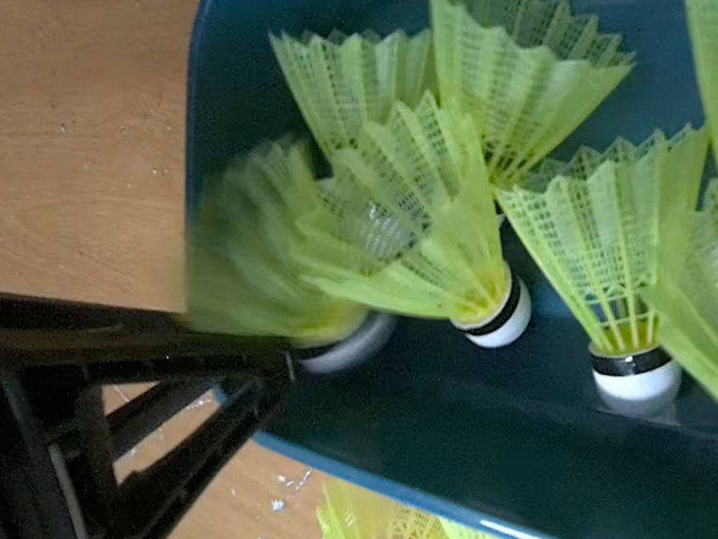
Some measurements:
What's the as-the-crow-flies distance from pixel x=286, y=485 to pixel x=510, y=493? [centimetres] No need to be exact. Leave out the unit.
16
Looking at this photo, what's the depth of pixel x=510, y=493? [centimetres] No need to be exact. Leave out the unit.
18
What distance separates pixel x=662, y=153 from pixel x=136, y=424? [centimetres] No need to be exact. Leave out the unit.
16
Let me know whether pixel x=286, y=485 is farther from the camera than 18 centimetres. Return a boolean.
True
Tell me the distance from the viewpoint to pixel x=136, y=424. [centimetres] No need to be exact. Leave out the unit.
19
